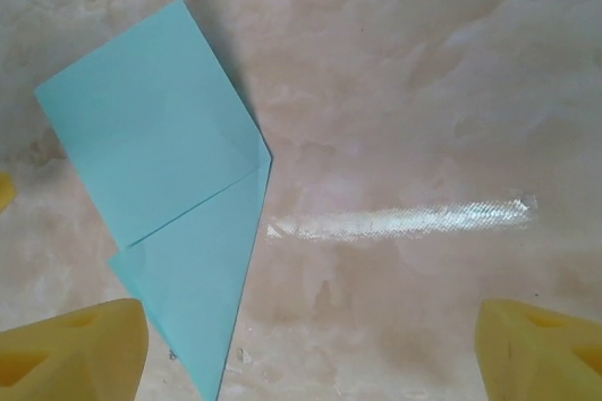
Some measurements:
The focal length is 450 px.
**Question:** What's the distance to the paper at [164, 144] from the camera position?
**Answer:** ~238 millimeters

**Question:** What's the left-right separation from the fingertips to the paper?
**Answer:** 77 millimeters to the left

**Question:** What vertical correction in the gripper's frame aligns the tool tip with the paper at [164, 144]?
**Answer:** 27 millimeters down

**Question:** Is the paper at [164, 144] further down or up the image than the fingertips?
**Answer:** up

